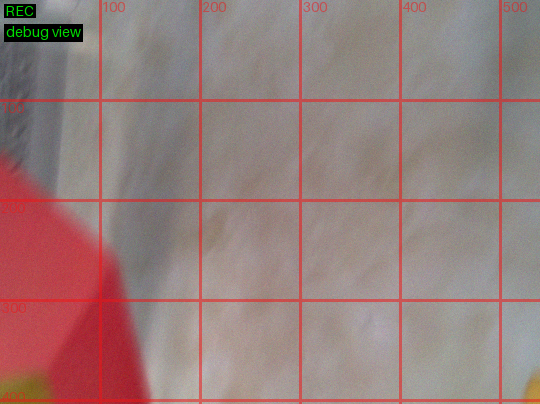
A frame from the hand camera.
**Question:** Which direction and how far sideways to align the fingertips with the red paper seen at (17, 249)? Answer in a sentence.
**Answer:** The off-center distance of the red paper seen at (17, 249) from the gripper centerline is 0.105 metres left.

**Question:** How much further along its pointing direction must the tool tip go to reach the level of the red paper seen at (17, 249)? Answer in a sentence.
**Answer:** Ignoring sideways offset, the red paper seen at (17, 249) is ahead of the fingertips along the approach axis by 0.095 metres.

